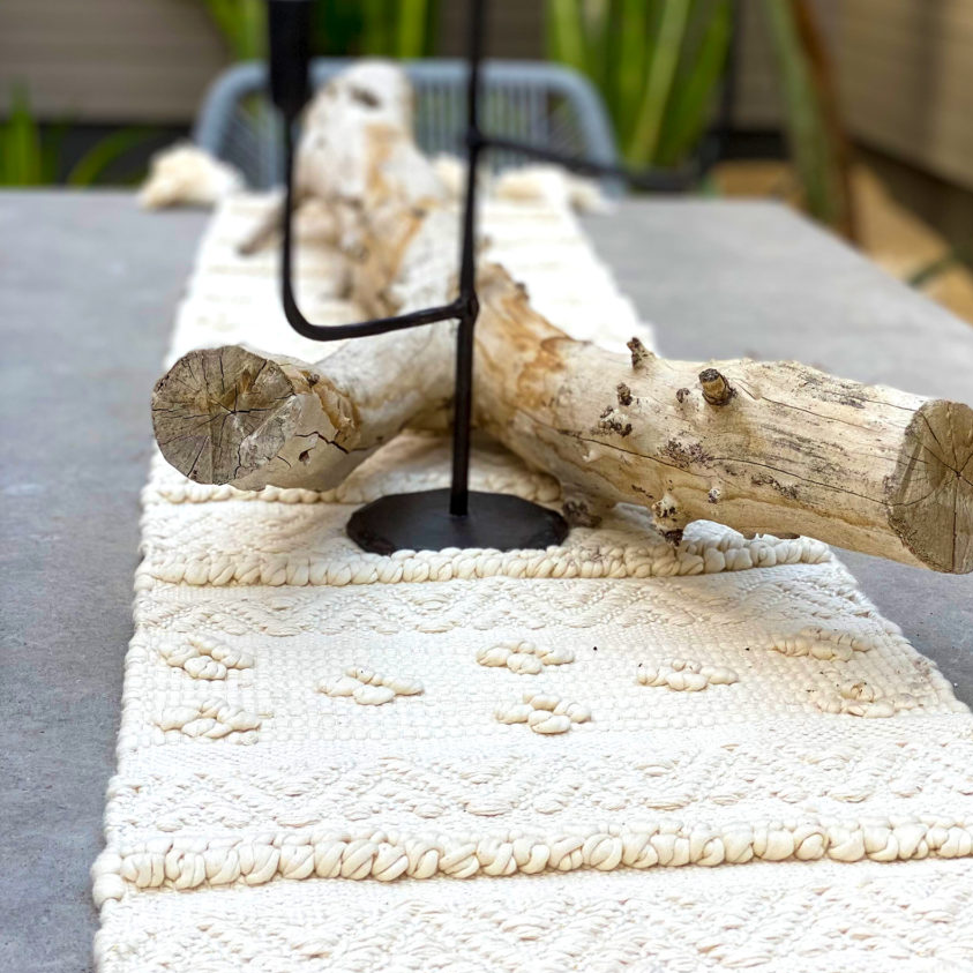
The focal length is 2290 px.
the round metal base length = 12 cm
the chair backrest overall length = 41 cm
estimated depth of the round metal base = 121 cm
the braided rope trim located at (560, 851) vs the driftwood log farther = The driftwood log
